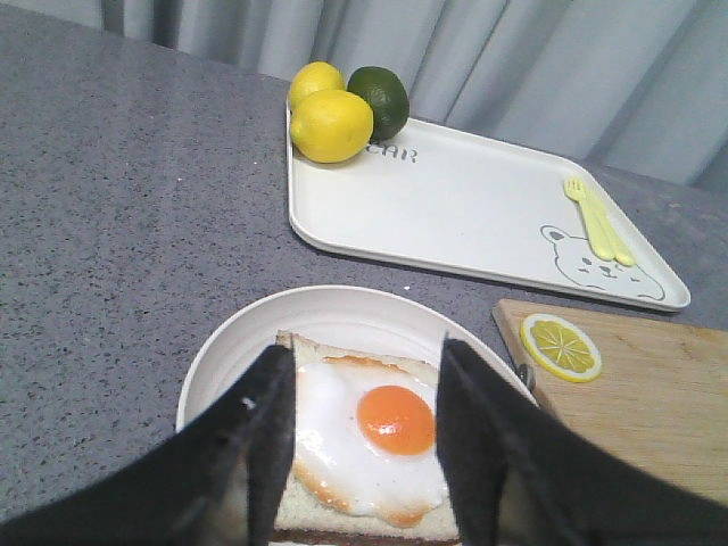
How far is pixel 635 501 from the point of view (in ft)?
0.208

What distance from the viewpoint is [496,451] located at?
0.082 m

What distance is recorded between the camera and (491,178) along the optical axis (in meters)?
0.602

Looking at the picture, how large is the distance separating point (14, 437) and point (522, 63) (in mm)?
664

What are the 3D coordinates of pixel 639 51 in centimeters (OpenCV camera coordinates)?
(33.9, -24.2, 69.4)

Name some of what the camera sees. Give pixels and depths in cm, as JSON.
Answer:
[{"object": "sandwich", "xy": [371, 437], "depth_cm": 27.0}]

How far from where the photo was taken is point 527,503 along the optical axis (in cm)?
7.0

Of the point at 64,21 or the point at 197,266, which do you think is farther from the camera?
the point at 64,21

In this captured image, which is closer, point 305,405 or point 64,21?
point 305,405

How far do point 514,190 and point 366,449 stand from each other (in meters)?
0.400

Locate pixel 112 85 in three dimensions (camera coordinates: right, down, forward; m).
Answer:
(-0.228, -0.146, 0.506)

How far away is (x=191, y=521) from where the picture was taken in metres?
0.060

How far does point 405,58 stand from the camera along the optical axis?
25.35 inches

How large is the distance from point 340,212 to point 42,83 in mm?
274

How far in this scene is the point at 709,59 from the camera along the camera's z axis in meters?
0.732

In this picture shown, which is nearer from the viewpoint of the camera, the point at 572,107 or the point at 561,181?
the point at 561,181

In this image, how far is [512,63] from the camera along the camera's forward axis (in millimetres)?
692

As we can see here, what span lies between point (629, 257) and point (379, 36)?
35.8 cm
